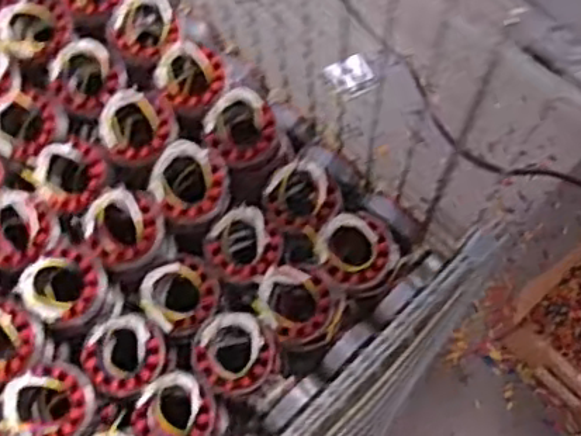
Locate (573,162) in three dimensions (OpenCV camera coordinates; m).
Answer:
(0.471, -0.092, 1.316)

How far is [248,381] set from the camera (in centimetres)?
85.6

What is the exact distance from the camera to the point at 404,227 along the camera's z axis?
0.936 meters

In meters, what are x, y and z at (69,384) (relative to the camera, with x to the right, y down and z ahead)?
(-0.228, 0.172, 0.819)

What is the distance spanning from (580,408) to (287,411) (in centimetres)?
54.6

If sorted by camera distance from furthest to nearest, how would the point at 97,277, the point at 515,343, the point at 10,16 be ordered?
1. the point at 515,343
2. the point at 10,16
3. the point at 97,277

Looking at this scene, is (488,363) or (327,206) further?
(488,363)

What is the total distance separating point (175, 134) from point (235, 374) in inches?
11.12

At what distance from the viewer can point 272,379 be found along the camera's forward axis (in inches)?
34.07

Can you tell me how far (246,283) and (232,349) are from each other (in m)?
0.076

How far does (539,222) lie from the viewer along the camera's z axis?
129.3cm

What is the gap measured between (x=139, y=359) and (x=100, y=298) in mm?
78

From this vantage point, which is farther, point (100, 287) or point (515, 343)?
point (515, 343)

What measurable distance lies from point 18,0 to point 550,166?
868 millimetres

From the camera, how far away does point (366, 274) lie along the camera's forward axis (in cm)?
88.2

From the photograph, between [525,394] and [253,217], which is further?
[525,394]

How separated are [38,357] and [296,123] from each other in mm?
409

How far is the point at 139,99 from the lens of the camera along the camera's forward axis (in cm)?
91.0

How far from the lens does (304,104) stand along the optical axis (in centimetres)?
100.7

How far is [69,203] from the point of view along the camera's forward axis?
896 millimetres

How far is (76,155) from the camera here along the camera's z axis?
0.887 m

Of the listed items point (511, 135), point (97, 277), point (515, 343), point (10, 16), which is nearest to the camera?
point (97, 277)

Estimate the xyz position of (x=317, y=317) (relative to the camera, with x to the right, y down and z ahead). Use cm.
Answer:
(3.0, 11.0, 87.5)
